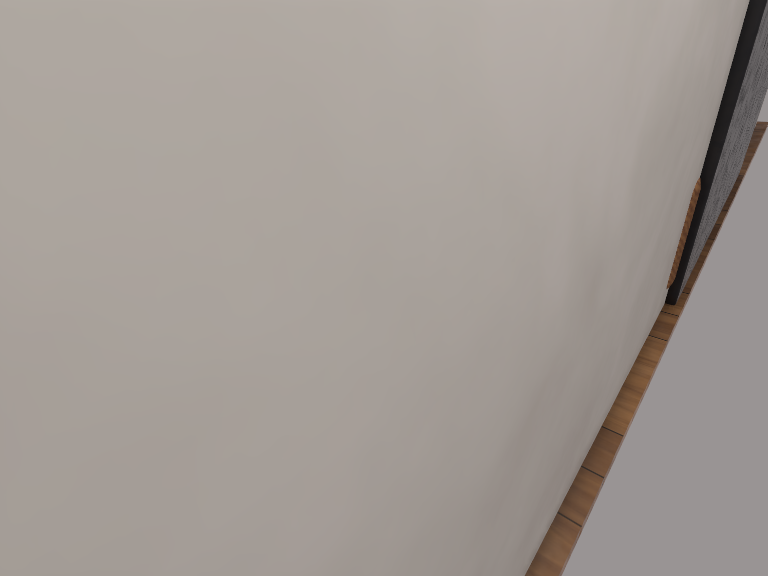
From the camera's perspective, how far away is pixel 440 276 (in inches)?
10.51

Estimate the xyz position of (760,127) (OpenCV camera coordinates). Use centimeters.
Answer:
(211.3, -90.1, 241.0)

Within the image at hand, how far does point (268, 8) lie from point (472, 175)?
155mm

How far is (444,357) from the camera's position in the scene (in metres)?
0.303

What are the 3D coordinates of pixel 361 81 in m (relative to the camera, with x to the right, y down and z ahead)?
(-0.009, -0.084, 0.175)

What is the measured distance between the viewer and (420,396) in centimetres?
29.2

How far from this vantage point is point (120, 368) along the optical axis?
0.442 ft

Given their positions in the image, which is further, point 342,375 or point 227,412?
point 342,375

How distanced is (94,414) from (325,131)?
12.6 centimetres

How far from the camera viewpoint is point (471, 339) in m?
0.329

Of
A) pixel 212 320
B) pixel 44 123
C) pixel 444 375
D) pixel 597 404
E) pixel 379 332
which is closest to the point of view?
pixel 44 123

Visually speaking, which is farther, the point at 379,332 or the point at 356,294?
the point at 379,332

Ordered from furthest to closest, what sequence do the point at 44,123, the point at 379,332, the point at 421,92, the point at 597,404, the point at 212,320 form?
the point at 597,404 > the point at 379,332 > the point at 421,92 > the point at 212,320 > the point at 44,123

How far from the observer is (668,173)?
76.7cm

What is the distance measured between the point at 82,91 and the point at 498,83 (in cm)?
21.7

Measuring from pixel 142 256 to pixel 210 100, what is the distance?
52 millimetres

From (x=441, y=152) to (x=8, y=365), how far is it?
0.198 meters

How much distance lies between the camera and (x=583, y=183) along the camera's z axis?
0.425 meters

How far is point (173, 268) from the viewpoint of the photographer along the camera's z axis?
13.8 centimetres

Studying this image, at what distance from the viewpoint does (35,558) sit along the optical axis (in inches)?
5.18

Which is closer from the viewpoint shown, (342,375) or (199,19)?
(199,19)

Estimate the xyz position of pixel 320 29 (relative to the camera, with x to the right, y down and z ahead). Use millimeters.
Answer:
(-23, -93, 154)

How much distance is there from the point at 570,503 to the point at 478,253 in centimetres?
86.0
